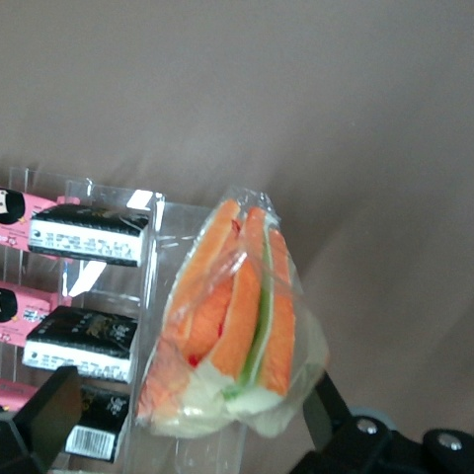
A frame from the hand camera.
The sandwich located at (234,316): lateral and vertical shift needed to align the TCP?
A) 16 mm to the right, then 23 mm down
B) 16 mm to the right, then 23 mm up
B

